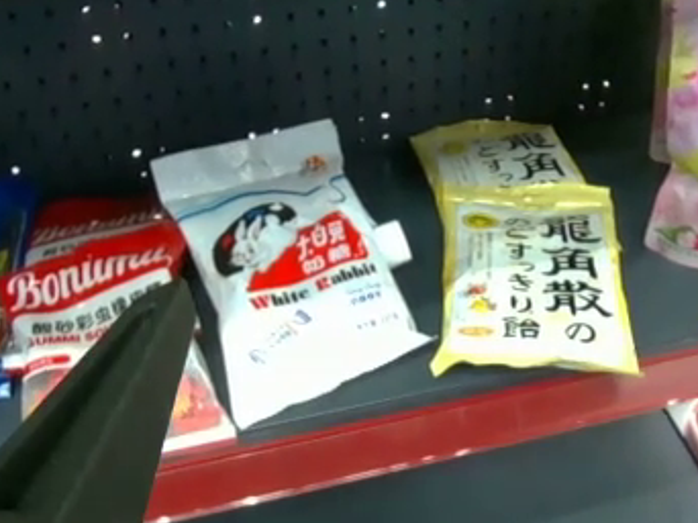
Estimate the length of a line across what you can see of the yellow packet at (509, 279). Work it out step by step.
Physical size ≈ 12.2 cm
Endpoints: (445, 280), (620, 278)
Size in pixels = √((620 - 445)² + (280 - 278)²) = 175 px
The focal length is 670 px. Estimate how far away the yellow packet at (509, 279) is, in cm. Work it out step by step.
Distance = focal length × physical size / size in pixels = 670 × 12.2 / 175 = 46.7 cm
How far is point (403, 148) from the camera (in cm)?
61.6
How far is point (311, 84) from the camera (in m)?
0.559
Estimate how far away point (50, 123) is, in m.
0.525
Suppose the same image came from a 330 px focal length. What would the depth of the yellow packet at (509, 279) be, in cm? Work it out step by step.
Distance = focal length × physical size / size in pixels = 330 × 12.2 / 175 = 23.0 cm
